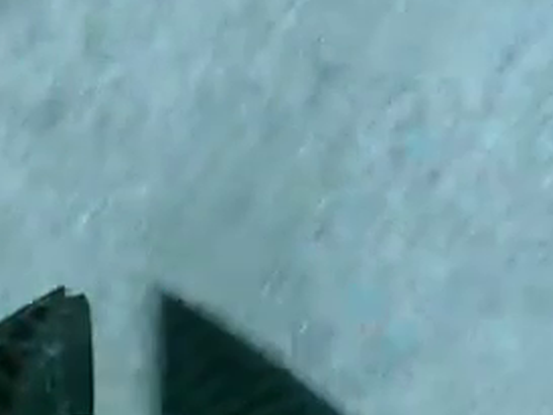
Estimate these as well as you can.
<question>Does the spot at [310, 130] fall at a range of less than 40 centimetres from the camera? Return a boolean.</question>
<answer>true</answer>
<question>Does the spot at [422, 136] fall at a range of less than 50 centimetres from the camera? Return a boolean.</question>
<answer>true</answer>
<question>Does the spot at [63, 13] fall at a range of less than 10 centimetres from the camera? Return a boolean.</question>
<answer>false</answer>
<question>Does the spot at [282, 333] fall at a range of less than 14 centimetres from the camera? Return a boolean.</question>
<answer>false</answer>
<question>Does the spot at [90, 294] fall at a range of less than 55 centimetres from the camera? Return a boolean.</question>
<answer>true</answer>
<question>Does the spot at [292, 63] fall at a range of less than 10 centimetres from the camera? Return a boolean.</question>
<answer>false</answer>
